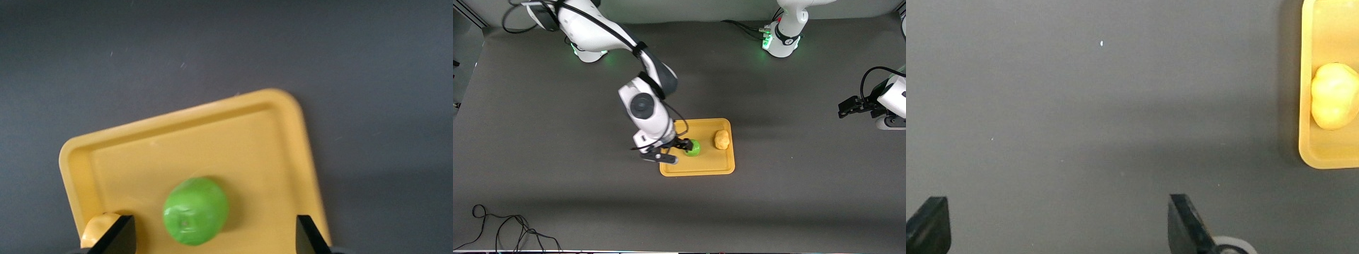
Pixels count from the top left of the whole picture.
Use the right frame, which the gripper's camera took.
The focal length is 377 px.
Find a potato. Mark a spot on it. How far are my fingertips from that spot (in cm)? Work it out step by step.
Where the fingertips would meet: pixel (1060, 219), depth: about 16.4 cm
Potato: pixel (1336, 96), depth: about 49.1 cm
Ahead = object depth - fingertip depth = 49.1 - 16.4 = 32.7 cm
Right of the fingertips: about 34.3 cm
Down from the fingertips: about -3.8 cm
Total distance = sqrt(ahead^2 + right^2 + down^2) = sqrt(32.7^2 + 34.3^2 + (-3.8)^2) = 47.5 cm
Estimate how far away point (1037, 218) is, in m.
0.591
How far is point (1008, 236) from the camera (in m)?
0.598
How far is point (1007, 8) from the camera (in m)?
0.537
